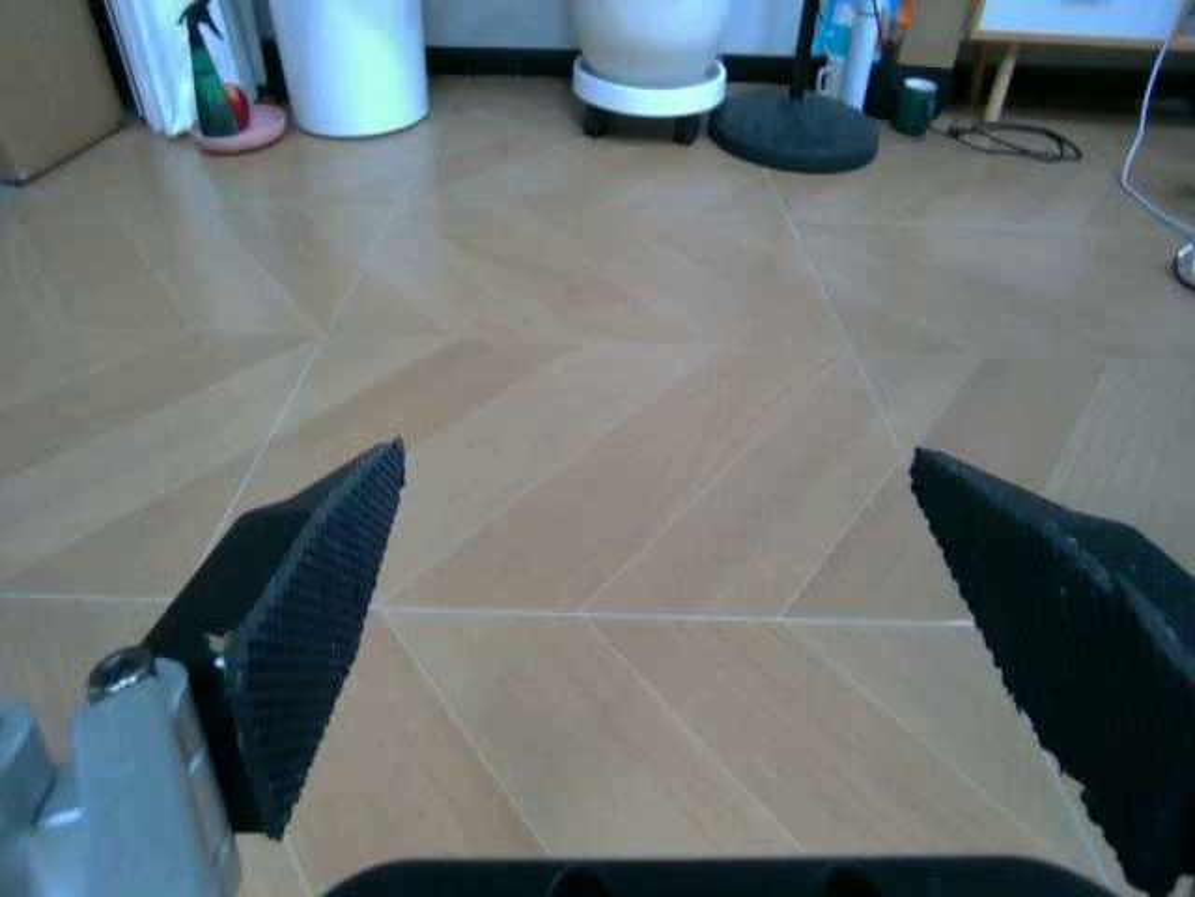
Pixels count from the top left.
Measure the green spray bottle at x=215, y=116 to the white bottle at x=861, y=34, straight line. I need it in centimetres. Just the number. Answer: 161.9
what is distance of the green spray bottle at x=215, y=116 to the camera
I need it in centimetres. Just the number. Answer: 138.2
